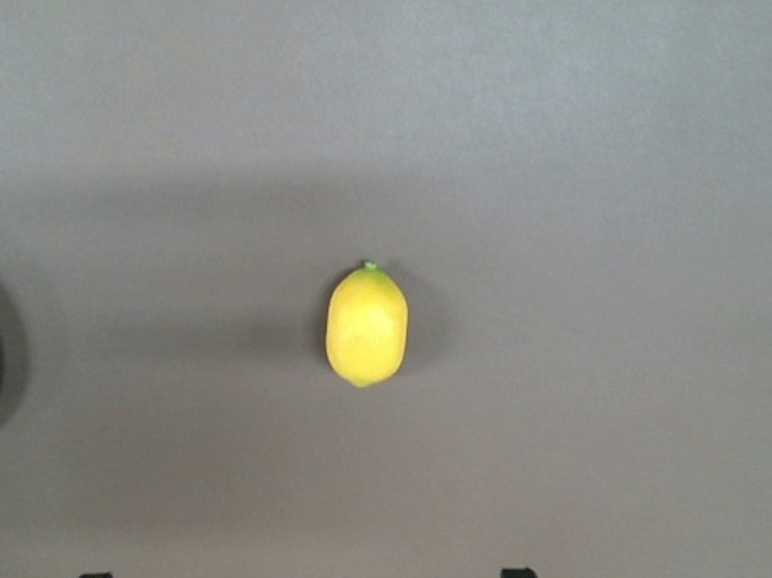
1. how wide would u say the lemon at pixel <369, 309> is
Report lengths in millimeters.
57 mm
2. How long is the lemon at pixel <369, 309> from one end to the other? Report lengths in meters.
0.091 m
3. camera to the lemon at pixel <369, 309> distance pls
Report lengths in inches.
18.2 in
